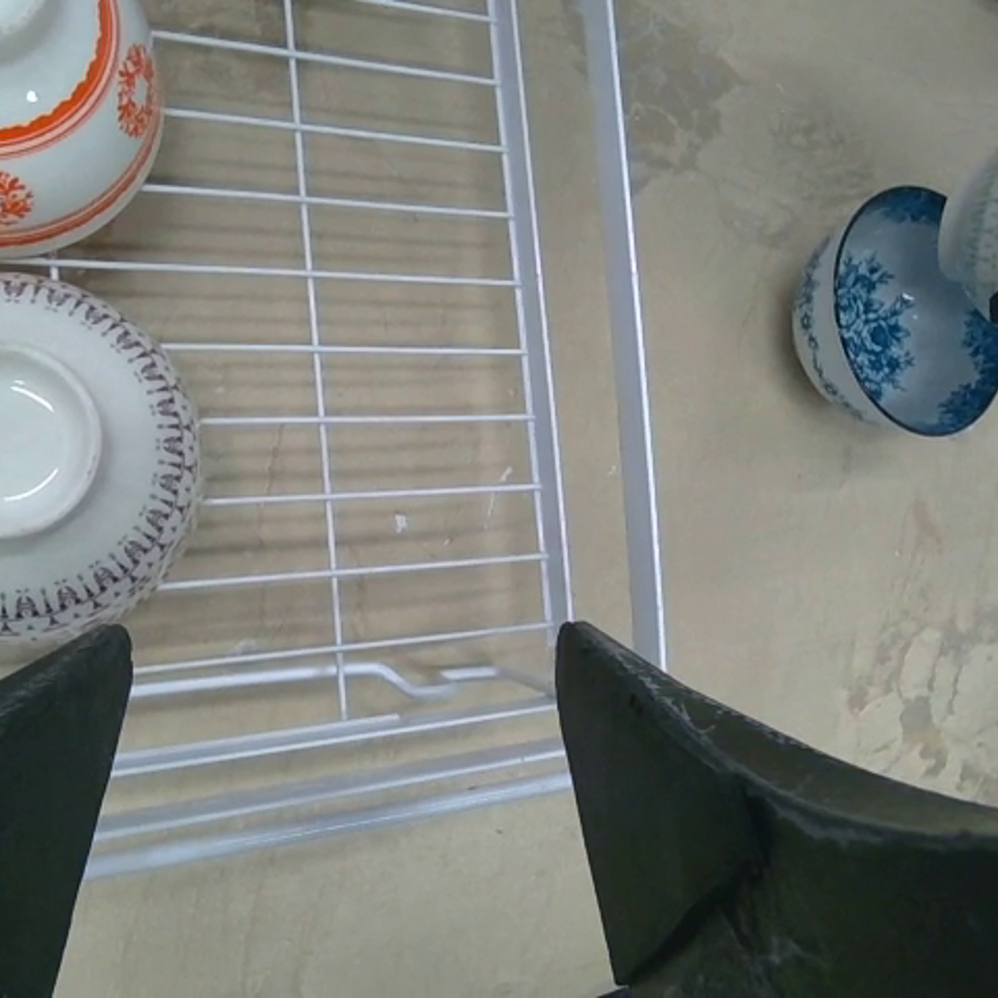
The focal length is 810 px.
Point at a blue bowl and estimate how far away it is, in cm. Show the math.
Location: (890, 342)
Edges: (847, 224), (945, 435)
Size in pixels = √((945 - 847)² + (435 - 224)²) = 233 px
Actual size ≈ 11.3 cm
Distance = focal length × actual size / size in pixels = 810 × 11.3 / 233 = 39.3 cm
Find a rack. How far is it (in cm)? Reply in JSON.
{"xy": [346, 639], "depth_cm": 33.2}
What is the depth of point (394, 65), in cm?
34.6
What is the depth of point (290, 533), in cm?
32.5
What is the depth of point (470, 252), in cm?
35.7
